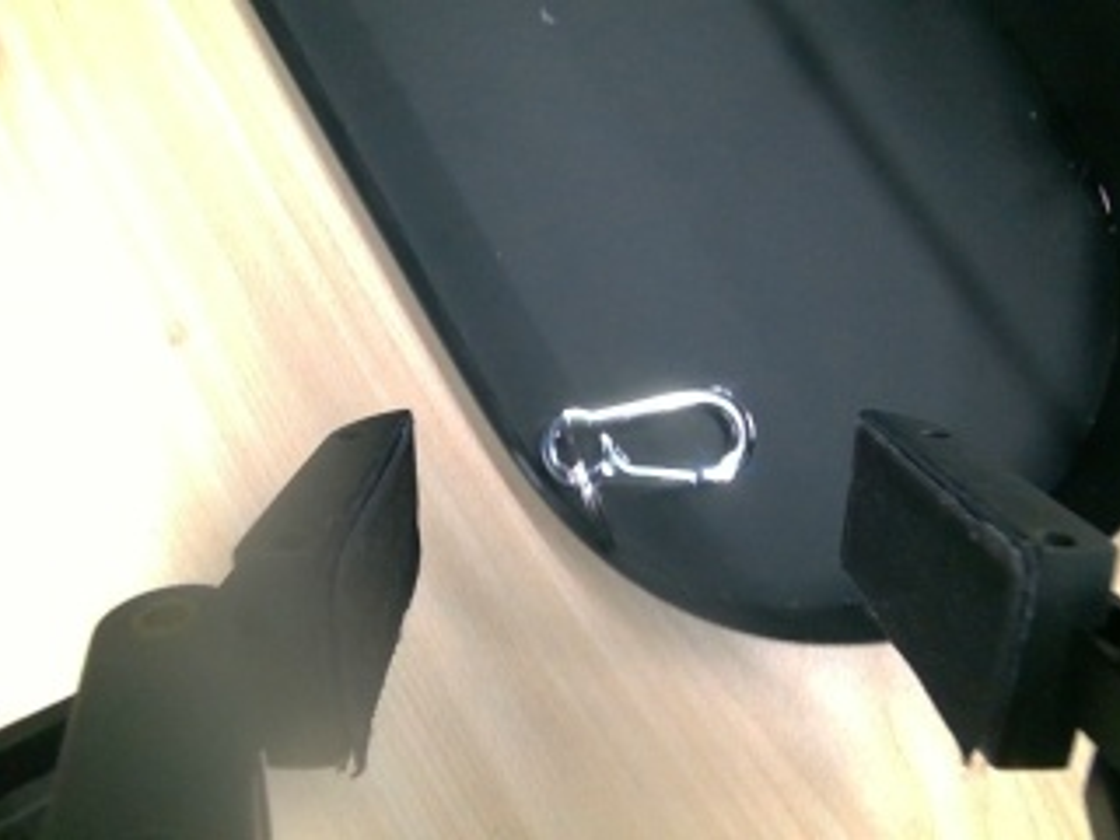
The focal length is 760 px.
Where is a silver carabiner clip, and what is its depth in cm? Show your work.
Location: (586, 474)
Opposite edges: (548, 465), (754, 424)
Span in pixels = √((754 − 548)² + (465 − 424)²) = 210 px
Real span ≈ 4.9 cm
Depth = focal length × real span / span in pixels = 760 × 4.9 / 210 = 17.7 cm
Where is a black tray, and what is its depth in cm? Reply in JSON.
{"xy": [827, 204], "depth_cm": 18.1}
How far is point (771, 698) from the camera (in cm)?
17.8
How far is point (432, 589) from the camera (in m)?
0.18
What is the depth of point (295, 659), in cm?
6.9
